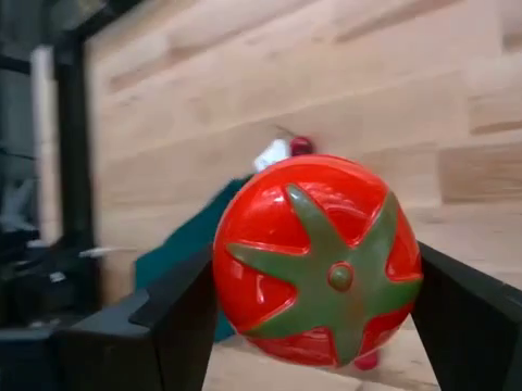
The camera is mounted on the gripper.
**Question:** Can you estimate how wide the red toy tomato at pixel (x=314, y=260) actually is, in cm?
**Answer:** approx. 5.0 centimeters

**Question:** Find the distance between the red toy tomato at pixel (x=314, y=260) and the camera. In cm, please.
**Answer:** approx. 7.7 centimeters

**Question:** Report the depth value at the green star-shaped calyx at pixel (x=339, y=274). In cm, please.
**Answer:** approx. 7.6 centimeters

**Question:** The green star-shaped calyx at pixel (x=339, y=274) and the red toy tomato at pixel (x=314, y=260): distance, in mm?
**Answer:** approx. 6 millimeters

